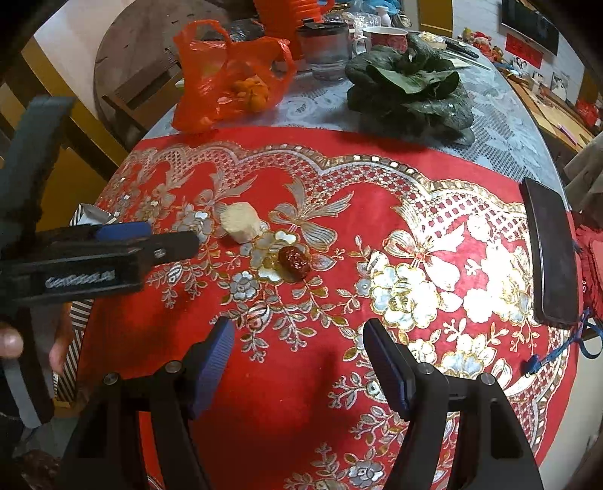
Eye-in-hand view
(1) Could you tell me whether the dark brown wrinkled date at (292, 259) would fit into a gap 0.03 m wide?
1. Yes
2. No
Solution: 1.
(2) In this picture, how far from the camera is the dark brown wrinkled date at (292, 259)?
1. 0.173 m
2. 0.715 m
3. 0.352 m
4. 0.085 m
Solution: 1.
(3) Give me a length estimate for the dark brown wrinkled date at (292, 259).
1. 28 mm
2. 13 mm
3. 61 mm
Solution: 1.
